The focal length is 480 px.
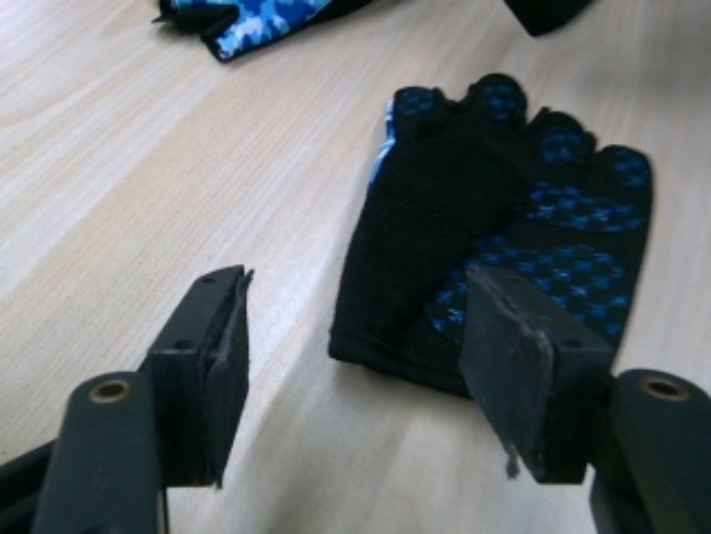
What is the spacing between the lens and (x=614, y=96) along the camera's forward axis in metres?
0.195

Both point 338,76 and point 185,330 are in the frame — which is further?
point 338,76

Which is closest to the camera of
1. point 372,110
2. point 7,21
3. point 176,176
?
point 176,176

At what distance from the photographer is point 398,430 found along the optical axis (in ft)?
0.409

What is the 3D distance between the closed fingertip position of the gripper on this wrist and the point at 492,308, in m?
0.034

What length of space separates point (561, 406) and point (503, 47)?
0.181 metres

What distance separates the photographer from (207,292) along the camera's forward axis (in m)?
0.089

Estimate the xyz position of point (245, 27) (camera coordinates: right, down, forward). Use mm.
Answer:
(-47, -101, 200)

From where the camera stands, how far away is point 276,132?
7.08 inches

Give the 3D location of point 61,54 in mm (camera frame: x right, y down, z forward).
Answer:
(-128, -93, 200)

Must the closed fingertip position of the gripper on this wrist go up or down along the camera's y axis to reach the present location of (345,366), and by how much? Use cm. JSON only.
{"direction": "down", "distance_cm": 2.0}

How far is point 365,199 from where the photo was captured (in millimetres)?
150

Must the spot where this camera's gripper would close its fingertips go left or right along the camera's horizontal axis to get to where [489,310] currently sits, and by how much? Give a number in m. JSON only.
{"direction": "right", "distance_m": 0.023}

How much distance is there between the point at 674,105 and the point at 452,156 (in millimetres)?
103

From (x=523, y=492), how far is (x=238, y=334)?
80mm

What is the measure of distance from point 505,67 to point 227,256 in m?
0.139

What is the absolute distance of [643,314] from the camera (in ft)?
0.475

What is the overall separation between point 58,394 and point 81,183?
7.7 cm

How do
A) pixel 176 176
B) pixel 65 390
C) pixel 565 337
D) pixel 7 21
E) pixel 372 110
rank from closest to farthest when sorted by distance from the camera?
pixel 565 337
pixel 65 390
pixel 176 176
pixel 372 110
pixel 7 21

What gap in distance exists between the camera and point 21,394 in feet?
0.404

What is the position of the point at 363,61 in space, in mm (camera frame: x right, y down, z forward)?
(3, -87, 205)

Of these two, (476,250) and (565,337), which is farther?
(476,250)

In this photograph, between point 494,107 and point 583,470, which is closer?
point 583,470

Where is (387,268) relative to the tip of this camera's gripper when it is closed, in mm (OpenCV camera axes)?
(7, -7, 18)

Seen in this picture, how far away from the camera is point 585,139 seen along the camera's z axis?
174 millimetres

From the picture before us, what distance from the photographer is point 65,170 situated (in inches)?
6.52

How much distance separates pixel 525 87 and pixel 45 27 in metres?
0.213
